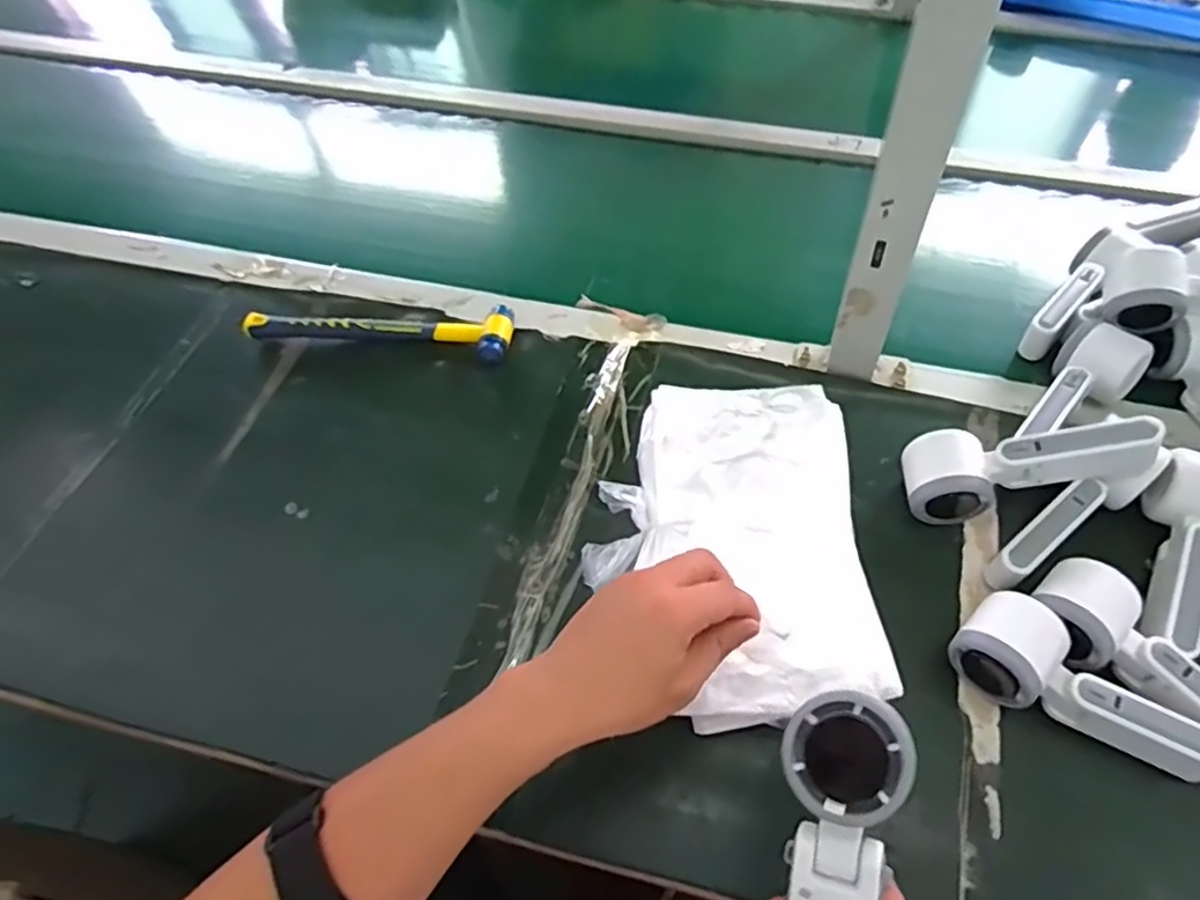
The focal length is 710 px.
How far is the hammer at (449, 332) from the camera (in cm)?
66.0
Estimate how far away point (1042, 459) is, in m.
0.496
